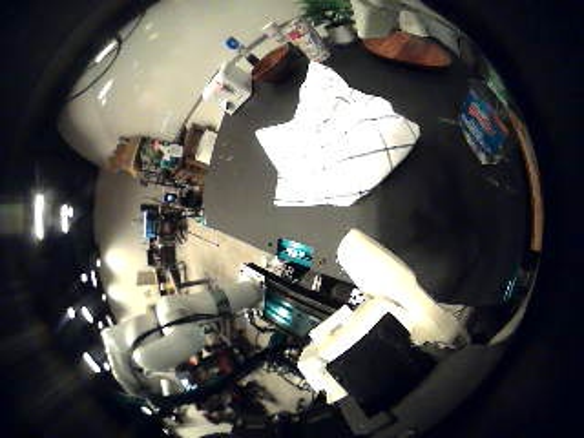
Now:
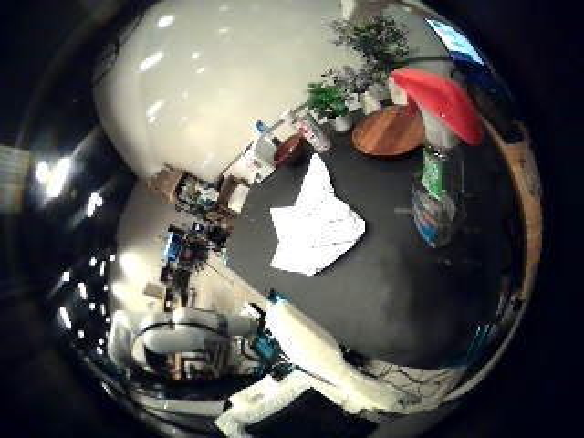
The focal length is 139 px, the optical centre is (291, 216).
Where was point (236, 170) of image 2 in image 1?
[199, 116]
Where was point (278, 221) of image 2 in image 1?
[271, 145]
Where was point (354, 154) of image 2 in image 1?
[368, 62]
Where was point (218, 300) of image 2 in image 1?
[209, 268]
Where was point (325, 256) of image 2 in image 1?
[369, 171]
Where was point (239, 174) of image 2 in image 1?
[204, 120]
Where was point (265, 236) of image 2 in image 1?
[253, 173]
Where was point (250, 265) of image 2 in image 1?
[239, 216]
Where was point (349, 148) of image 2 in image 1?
[359, 57]
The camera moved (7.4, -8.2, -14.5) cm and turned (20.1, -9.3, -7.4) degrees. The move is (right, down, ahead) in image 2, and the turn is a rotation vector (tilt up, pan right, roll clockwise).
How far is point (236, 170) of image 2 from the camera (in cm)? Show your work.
Same point in image 1: (199, 116)
Lens distortion: too large to triangulate
Estimated depth ≈ 152.4 cm
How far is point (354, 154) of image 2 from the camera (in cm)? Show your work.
Same point in image 1: (368, 62)
Lens distortion: too large to triangulate
Estimated depth ≈ 44.0 cm
